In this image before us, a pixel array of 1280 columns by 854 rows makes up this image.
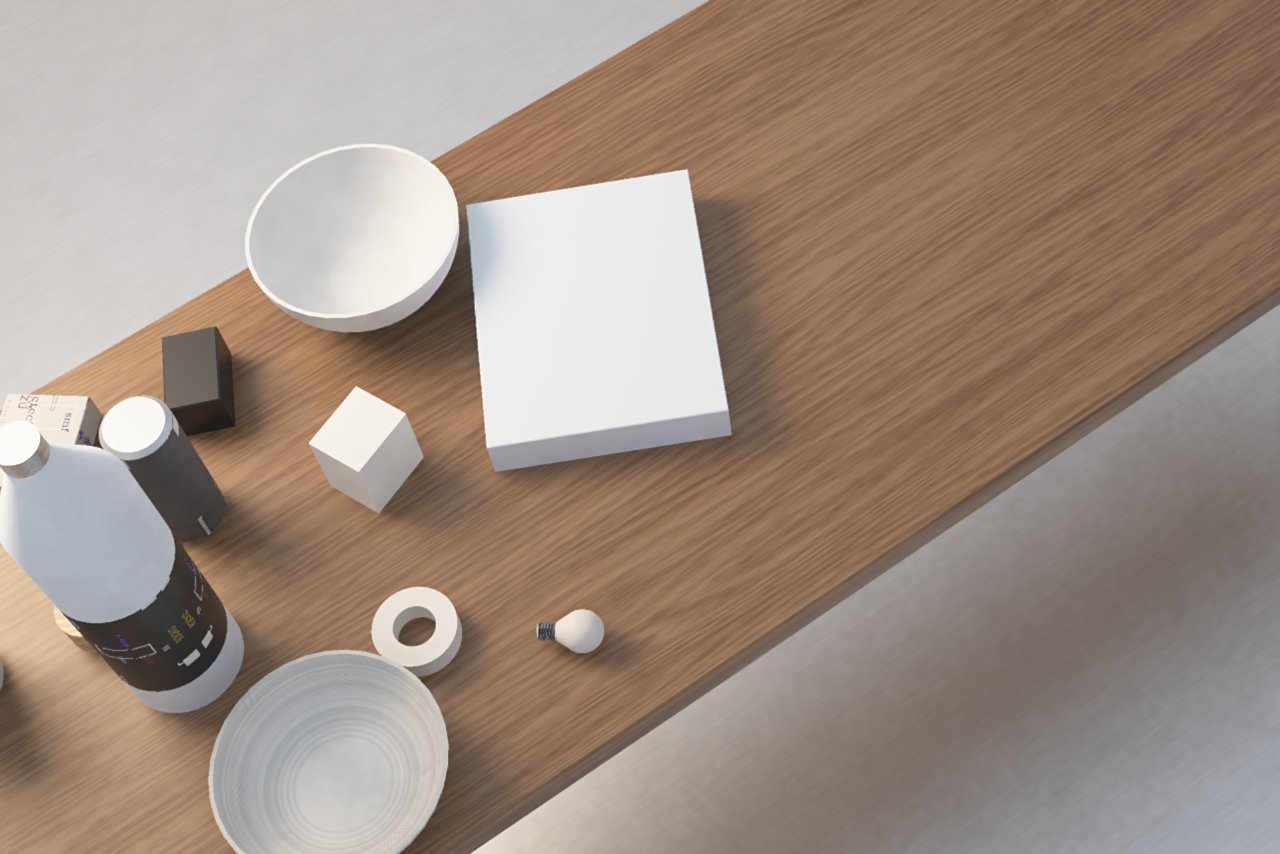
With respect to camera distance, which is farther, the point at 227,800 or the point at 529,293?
the point at 529,293

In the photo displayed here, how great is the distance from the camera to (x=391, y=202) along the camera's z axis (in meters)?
1.490

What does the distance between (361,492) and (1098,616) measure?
0.946m

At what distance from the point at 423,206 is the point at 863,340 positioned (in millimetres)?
378

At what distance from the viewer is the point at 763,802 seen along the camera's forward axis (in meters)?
1.887

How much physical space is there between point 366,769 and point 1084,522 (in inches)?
40.74

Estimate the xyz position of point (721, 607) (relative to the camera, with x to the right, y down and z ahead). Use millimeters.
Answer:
(59, 130, 1293)

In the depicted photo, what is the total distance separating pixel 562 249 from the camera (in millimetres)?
1426

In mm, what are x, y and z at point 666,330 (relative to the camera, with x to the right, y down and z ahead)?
(20, -74, 1376)

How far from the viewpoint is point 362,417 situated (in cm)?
133.2

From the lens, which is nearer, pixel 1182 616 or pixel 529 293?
pixel 529 293

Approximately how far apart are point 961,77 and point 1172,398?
0.709 meters

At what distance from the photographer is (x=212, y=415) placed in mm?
1398

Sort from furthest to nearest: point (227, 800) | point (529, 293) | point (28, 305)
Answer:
point (28, 305) > point (529, 293) > point (227, 800)

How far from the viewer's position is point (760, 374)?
4.564 ft

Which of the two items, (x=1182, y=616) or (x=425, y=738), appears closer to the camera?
(x=425, y=738)

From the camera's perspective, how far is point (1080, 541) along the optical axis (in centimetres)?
200.2

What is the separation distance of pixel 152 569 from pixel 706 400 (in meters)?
0.423

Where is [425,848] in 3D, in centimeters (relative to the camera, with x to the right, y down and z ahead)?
(-14.6, 28.7, 122.4)

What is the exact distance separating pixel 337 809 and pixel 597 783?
2.315 feet

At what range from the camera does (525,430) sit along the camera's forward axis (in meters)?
1.343

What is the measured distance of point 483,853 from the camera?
189.1 centimetres

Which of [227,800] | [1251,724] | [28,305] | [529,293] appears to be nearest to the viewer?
[227,800]
